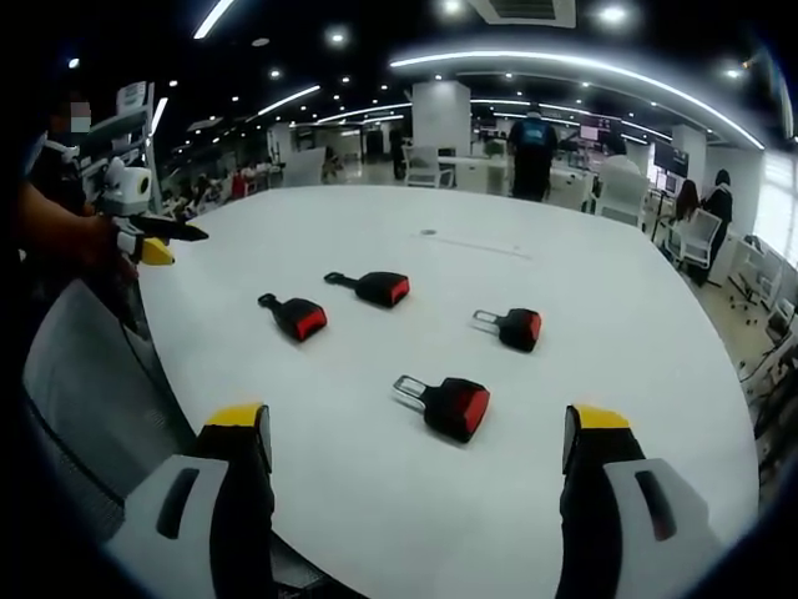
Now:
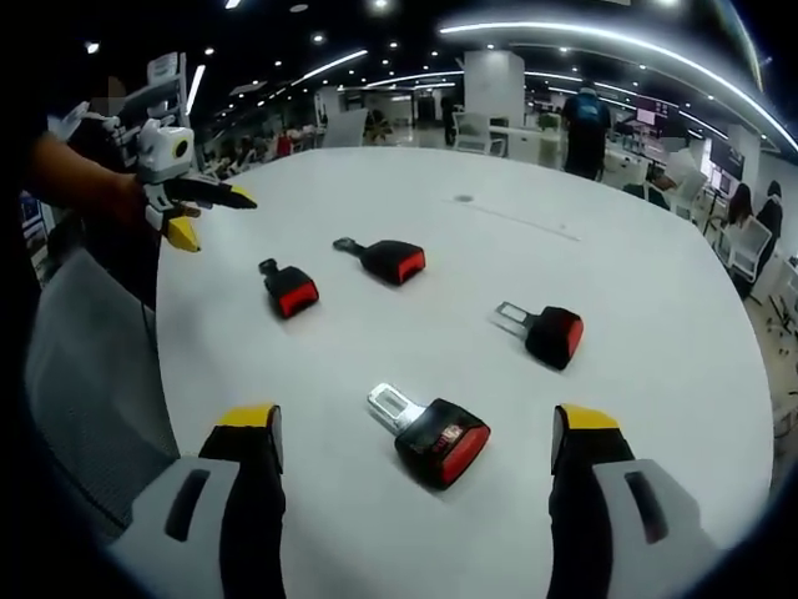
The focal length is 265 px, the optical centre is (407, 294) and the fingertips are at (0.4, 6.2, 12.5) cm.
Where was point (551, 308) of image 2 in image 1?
[515, 310]
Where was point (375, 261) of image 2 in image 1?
[369, 289]
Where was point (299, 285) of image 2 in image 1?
[310, 312]
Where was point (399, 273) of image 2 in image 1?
[392, 297]
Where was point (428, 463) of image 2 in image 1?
[452, 421]
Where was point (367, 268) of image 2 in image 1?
[360, 296]
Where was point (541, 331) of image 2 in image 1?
[509, 326]
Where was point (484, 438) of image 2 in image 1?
[487, 399]
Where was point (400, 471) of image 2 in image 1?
[428, 435]
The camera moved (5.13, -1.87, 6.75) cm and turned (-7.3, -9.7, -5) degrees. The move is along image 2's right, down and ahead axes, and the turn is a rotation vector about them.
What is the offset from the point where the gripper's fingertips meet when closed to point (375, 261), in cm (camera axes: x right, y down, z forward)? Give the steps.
Match in image 1: (369, 289)
Lens distortion: small
Corrected for the turn = (369, 289) rotated by (7.3, 9.7, 5) degrees = (416, 254)
Parallax in x = 416 − 375 = 41 px
Pixels from centre = 416 − 407 = 9 px
Depth = (focal length × move right − pixels from centre × move ahead) / parallax = (265 × 5.13 − 9 × 6.75) / 41 = (1359.45 − 60.75) / 41 = 1298.7 / 41 = 31.7 cm
Right of the camera = (x − centre x) × depth / focal length = (375 − 407) × 31.7 / 265 = -3.8 cm
Down from the camera = (y − centre y) × depth / focal length = (261 − 294) × 31.7 / 265 = -3.9 cm
Offset = (right, down, depth) − fingertips = (-3.8, -3.9, 31.7) − (0.4, 6.2, 12.5) = (-4.2, -10.1, 19.2) cm
Would the fingertips close on that exact spot? no
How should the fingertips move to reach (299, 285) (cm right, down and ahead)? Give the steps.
Match in image 1: (310, 312)
Lens distortion: small
Corrected for the turn = (310, 312) rotated by (7.3, 9.7, 5) degrees = (359, 272)
Parallax in x = 359 − 299 = 60 px
Pixels from centre = 359 − 407 = -48 px
Depth = (focal length × move right − pixels from centre × move ahead) / parallax = (265 × 5.13 − (-48) × 6.75) / 60 = (1359.45 − (-324)) / 60 = 1683.45 / 60 = 28.1 cm
Right of the camera ≈ -12.1 cm
Down from the camera ≈ -1.1 cm
Offset = (right, down, depth) − fingertips = (-12.1, -1.1, 28.1) − (0.4, 6.2, 12.5) = (-12.5, -7.3, 15.6) cm
Would the fingertips close on that exact spot? no
